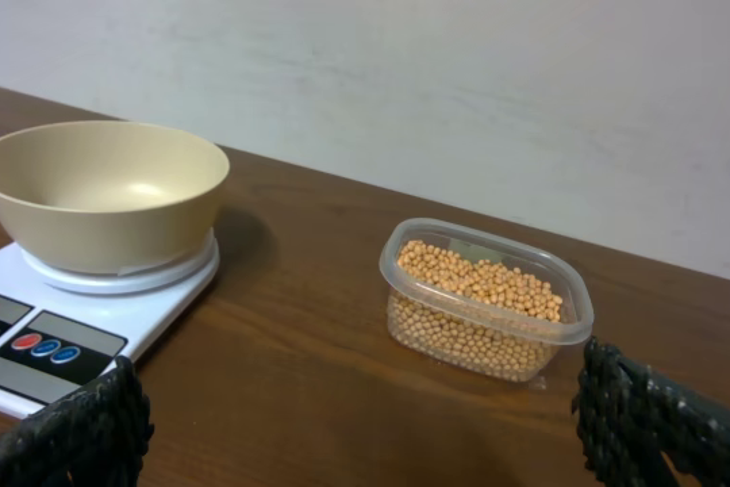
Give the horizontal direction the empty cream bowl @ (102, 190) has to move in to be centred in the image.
right
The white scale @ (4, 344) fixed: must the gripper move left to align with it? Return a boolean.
True
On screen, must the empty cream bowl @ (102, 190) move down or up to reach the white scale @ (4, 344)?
down
